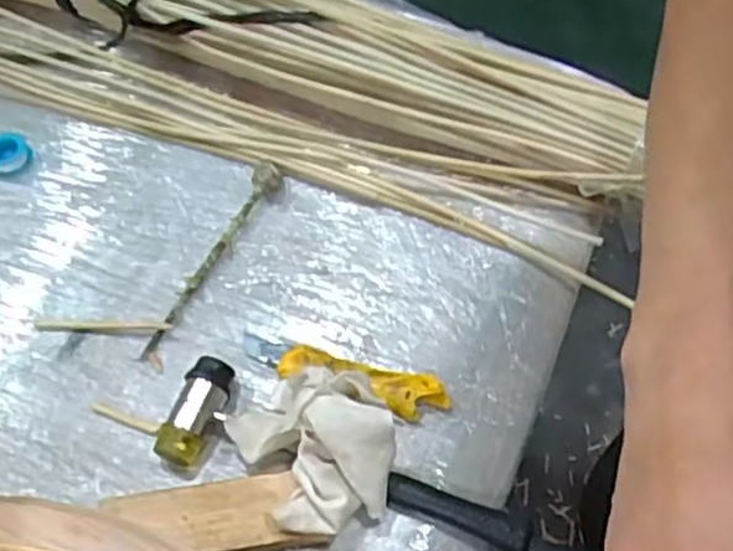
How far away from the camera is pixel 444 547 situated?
562 millimetres

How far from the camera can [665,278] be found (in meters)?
0.363

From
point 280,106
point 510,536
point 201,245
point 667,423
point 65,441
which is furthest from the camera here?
point 280,106

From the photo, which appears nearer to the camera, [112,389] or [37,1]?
[112,389]

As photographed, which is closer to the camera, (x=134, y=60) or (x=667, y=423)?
(x=667, y=423)

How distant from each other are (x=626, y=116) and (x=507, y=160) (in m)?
0.106

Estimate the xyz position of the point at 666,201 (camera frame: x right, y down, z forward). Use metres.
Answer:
(0.143, -0.035, 0.370)

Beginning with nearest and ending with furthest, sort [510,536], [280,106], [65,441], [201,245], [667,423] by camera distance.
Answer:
[667,423] < [510,536] < [65,441] < [201,245] < [280,106]

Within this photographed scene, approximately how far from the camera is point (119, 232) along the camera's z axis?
2.338ft

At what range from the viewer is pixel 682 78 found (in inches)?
14.63

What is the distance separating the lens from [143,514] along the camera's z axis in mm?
552

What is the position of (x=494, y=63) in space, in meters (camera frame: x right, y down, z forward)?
(0.114, -0.189, 0.701)

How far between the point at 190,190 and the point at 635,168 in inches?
15.59

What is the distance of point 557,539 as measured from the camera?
129.1 centimetres

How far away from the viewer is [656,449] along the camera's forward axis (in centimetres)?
33.9

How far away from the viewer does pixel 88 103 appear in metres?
0.790

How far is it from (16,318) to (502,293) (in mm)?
416

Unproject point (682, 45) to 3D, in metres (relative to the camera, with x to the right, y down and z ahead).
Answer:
(0.150, -0.109, 0.371)

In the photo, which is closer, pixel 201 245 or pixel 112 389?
pixel 112 389

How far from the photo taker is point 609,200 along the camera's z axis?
27.77 inches

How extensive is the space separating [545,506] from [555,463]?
0.082 m

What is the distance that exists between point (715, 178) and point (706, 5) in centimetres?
7.9

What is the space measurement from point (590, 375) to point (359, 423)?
3.310 feet
